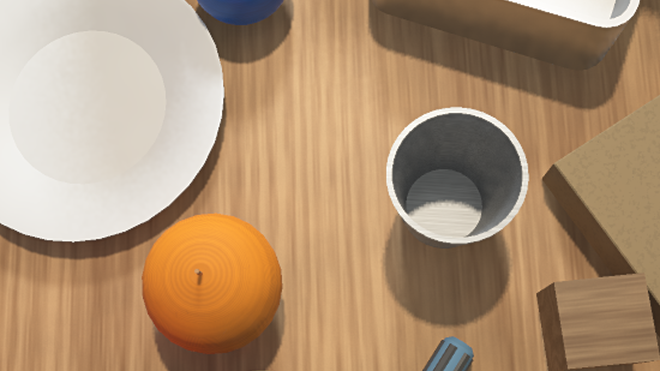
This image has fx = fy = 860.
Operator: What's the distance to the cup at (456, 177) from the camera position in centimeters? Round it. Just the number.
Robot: 54
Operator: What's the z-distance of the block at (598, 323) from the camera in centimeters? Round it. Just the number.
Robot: 47
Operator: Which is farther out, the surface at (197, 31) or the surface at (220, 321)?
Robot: surface at (197, 31)
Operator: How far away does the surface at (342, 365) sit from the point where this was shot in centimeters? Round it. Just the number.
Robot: 52
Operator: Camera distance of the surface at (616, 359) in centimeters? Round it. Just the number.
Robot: 46
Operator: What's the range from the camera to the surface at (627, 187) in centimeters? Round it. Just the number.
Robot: 50
